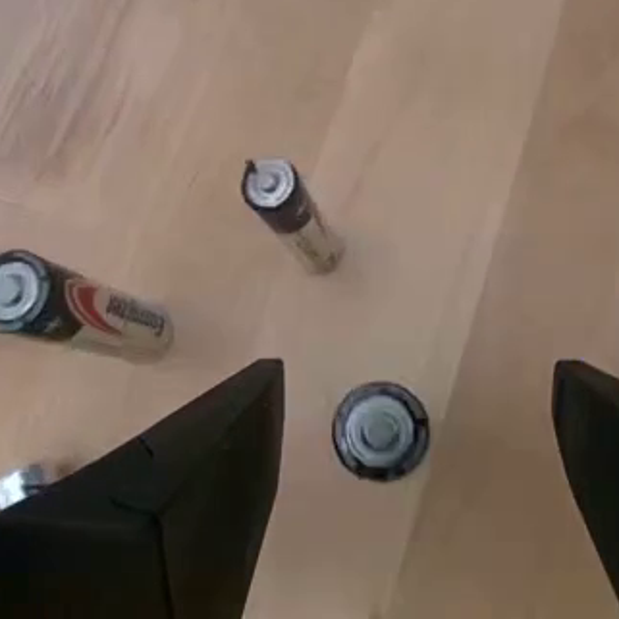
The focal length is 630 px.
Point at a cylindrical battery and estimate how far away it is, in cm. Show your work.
Position in the image: (41, 301)
Edges: (67, 342), (81, 276)
Span in pixels = sqrt((81 - 67)^2 + (342 - 276)^2) = 67 px
Real span: about 1.2 cm
Depth = focal length * real span / span in pixels = 630 * 1.2 / 67 = 11.3 cm
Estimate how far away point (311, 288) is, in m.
0.152
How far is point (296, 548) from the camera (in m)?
0.139
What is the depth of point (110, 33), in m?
0.177
